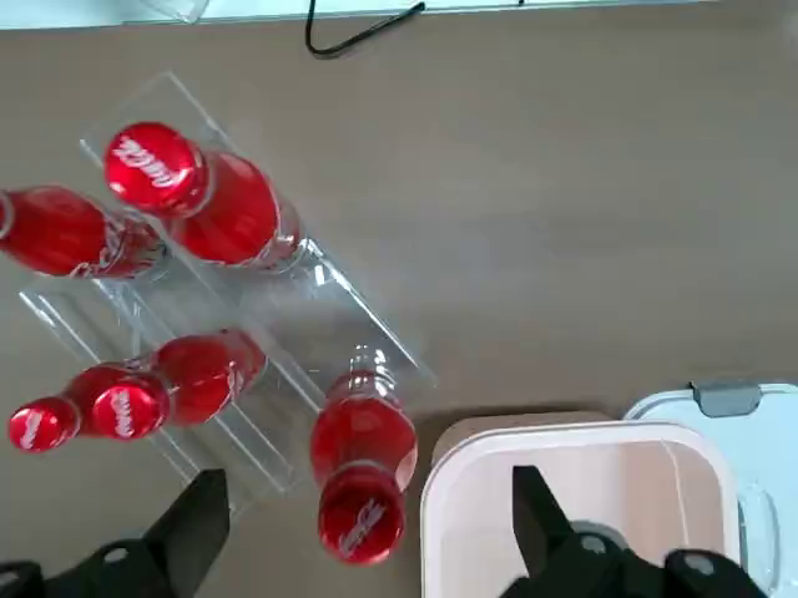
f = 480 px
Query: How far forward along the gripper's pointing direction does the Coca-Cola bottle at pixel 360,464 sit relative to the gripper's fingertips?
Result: 1.6 centimeters.
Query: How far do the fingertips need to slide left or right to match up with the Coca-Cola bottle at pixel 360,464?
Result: 0.6 centimeters left.
